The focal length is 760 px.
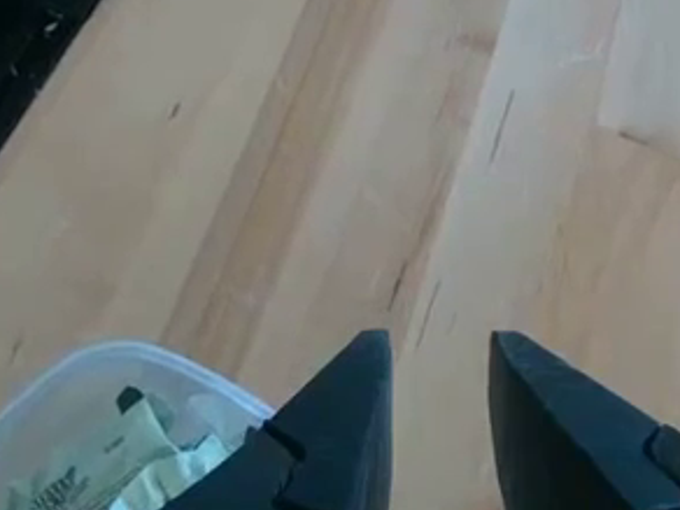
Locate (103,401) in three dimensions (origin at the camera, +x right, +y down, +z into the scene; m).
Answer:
(-0.051, 0.032, 0.169)

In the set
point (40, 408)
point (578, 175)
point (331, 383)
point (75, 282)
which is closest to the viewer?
point (331, 383)

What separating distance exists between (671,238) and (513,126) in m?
0.071

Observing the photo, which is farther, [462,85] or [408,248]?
[462,85]

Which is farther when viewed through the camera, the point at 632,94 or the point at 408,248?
the point at 632,94

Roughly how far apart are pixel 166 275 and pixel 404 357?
0.255ft

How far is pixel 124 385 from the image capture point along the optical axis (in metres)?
0.170

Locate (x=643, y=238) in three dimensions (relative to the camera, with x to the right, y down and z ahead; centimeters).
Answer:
(11.1, -0.6, 27.0)

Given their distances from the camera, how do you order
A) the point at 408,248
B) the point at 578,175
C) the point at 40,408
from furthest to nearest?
the point at 578,175 > the point at 408,248 > the point at 40,408

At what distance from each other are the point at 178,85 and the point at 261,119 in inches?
1.24

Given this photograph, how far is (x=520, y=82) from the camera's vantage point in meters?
0.290

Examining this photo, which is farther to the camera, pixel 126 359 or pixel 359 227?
pixel 359 227

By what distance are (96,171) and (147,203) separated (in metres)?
0.020

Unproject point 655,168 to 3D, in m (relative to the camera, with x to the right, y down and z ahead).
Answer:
(0.121, -0.033, 0.284)

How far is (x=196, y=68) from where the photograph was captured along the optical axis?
270mm

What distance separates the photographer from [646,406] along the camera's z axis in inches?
9.63

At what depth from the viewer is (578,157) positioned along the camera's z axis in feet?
0.920

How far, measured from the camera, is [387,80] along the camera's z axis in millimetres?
281

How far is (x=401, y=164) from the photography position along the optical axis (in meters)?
0.267

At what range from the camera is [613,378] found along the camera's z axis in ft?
0.809

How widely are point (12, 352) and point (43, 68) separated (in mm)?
99

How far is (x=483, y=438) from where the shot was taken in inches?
9.15

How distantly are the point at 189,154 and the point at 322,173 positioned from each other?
0.045 meters
